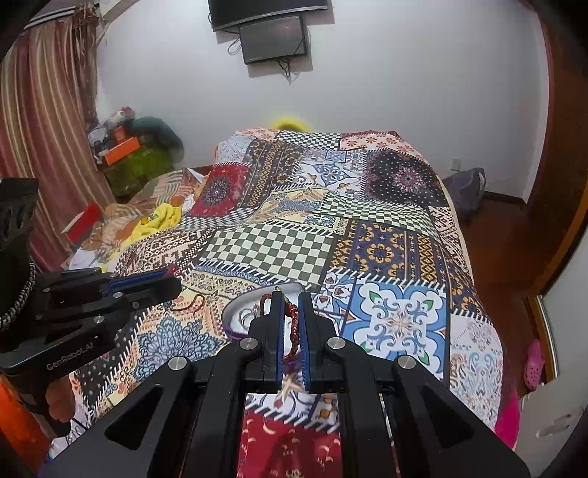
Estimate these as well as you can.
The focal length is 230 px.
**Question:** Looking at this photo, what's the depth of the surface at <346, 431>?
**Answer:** 4.5 cm

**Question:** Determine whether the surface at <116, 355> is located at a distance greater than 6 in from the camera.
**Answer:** Yes

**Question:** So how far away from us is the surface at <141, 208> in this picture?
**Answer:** 98.4 cm

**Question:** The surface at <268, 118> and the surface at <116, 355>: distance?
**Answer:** 154.7 cm

